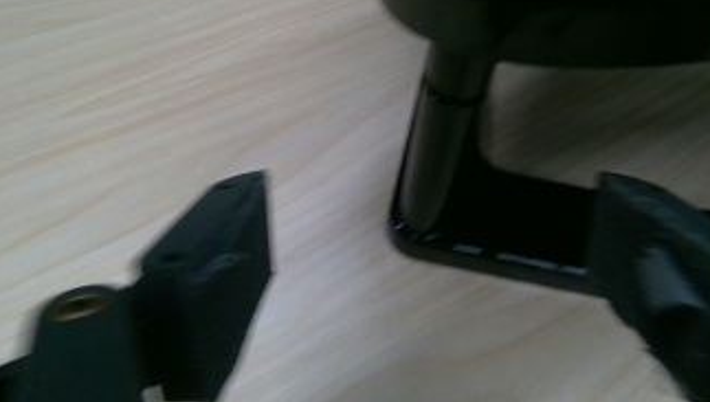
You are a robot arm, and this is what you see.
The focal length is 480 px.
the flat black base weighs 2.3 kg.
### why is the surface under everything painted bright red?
it isn't bright red, it's a pale wood-grain surface.

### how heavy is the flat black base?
it weighs 2.3 kg.

### Camera distance of the surface at (x=550, y=365) (inches)?
6.0 inches

### i need the depth for the dark post seen at (x=442, y=135)
Report lengths in inches.
5.0 inches

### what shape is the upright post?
it's shaped like a cylinder.

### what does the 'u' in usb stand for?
universal

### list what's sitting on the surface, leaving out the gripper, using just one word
stand

